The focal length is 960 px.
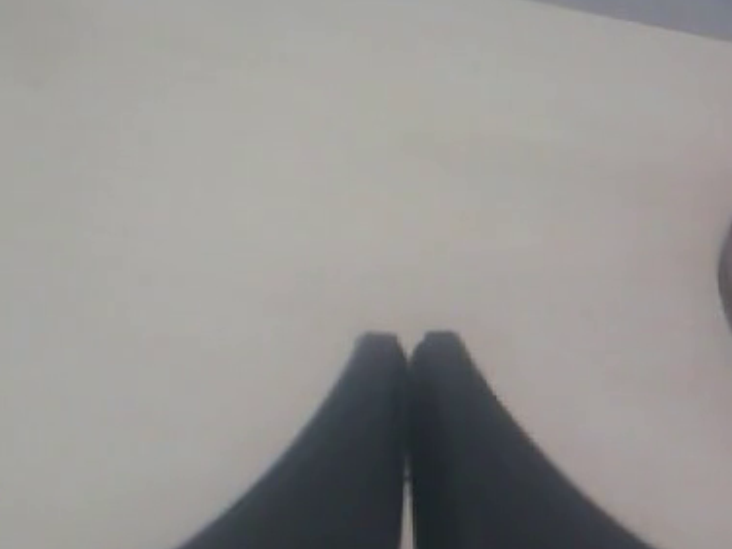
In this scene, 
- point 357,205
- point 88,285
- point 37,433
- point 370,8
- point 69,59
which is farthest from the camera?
point 370,8

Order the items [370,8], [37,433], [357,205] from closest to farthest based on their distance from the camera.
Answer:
1. [37,433]
2. [357,205]
3. [370,8]

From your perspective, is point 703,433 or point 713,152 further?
point 713,152

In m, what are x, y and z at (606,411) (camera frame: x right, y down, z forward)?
(0.089, 0.051, 0.361)

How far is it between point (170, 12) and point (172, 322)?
25.8 centimetres

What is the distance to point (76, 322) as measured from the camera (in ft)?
1.19

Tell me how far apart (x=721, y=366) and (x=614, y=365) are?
1.80 inches

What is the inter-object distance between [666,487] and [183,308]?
187 millimetres

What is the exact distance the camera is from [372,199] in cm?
44.3

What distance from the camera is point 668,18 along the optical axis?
36.83 inches

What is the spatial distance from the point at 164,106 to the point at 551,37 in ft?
0.88

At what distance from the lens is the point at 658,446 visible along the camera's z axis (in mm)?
351

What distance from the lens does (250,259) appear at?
401 mm

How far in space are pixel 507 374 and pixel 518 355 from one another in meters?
0.01

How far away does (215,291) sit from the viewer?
1.261ft

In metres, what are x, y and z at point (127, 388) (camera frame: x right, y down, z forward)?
(-0.082, 0.038, 0.343)

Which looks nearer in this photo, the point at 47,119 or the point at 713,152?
the point at 47,119

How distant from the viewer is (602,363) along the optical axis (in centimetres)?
38.1

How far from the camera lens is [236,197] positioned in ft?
1.41

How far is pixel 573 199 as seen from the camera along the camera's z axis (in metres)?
0.47

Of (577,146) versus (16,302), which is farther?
(577,146)

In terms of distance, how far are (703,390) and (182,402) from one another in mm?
197

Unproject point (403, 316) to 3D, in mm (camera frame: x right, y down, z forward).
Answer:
(15, 17, 388)
